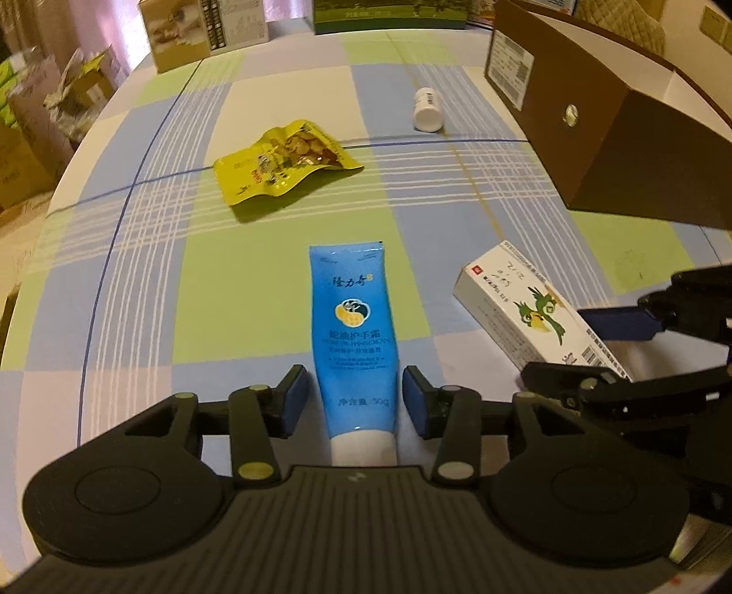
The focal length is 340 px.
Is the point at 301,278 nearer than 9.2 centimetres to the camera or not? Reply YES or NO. NO
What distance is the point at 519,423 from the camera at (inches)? 3.0
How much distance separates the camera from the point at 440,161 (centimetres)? 26.1
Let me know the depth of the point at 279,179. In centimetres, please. 23.5
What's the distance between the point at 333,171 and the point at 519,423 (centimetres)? 22.6
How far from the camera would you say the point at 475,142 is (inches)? 10.9
